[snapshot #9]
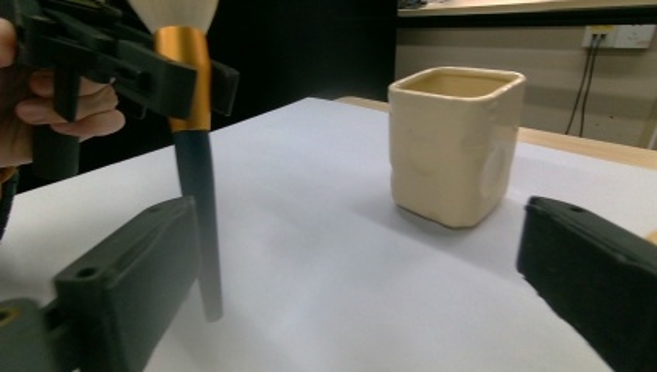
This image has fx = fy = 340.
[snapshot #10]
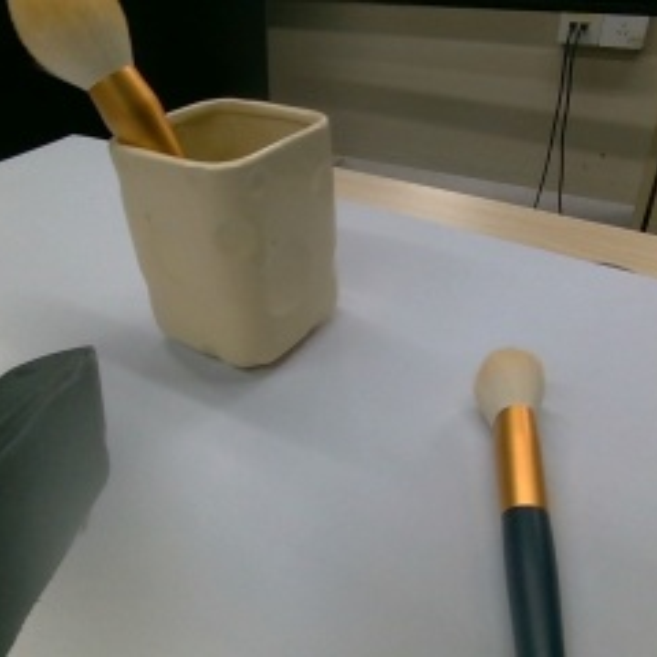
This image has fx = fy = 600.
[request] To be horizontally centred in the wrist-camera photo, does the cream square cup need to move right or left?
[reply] right
